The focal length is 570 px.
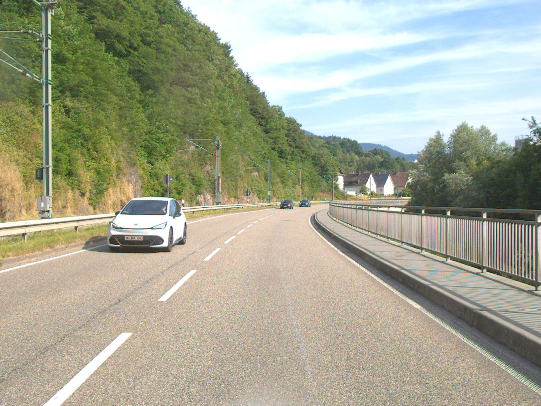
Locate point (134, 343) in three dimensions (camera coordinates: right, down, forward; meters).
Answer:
(-1.45, 1.43, 6.18)

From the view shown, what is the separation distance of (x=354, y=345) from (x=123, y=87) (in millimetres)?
55772

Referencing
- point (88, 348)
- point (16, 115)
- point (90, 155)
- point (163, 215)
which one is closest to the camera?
point (88, 348)

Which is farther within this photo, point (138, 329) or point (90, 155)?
point (90, 155)

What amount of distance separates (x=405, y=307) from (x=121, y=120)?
5558cm

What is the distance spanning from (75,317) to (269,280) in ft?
14.3

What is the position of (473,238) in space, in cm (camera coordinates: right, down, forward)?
(419, 69, 1174)

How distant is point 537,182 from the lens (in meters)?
56.7

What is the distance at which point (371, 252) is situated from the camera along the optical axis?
52.0 feet

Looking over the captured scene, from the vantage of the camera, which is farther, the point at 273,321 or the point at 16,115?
the point at 16,115

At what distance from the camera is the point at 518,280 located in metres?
9.91

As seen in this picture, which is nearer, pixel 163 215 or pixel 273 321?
pixel 273 321

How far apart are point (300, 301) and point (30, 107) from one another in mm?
39253

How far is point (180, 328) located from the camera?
6.88 metres

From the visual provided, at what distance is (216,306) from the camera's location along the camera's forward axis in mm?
8275

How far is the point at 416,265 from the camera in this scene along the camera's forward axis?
12492 mm

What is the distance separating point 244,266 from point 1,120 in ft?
95.1

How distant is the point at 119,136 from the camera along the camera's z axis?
5310cm

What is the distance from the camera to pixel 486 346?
242 inches

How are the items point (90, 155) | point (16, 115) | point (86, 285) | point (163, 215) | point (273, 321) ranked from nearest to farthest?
point (273, 321), point (86, 285), point (163, 215), point (16, 115), point (90, 155)

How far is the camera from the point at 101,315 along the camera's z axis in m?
7.49

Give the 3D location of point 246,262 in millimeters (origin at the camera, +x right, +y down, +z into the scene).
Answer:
(-600, 1406, 14320)

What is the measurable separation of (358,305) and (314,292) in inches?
50.0
